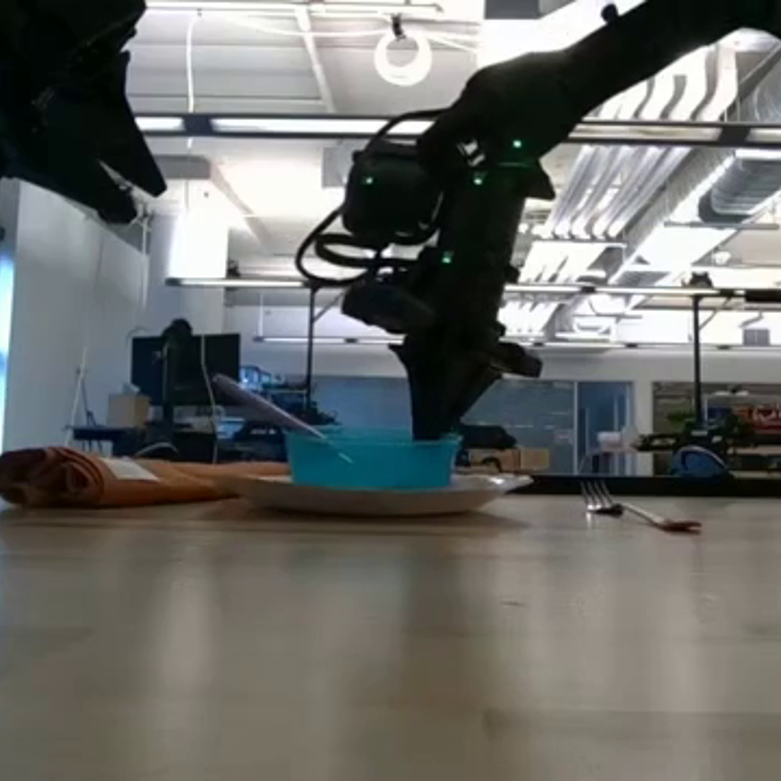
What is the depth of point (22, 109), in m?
0.43
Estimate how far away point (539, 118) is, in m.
0.49
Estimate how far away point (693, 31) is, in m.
0.48
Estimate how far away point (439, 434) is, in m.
0.52
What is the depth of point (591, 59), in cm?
49.1
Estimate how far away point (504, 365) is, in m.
0.58
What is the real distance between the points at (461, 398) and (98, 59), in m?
0.31
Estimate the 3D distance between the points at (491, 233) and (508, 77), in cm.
10.7
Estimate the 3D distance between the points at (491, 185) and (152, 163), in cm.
22.3
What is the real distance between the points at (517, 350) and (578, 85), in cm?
19.3
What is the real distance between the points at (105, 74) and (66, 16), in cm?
4.9
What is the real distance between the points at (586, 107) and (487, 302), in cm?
16.4
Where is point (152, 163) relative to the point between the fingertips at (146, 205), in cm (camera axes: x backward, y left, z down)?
2.3, -1.3, -1.9
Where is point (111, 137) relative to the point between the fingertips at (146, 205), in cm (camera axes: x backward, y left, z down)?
4.5, 0.2, -2.8
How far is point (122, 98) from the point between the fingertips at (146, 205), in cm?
6.7
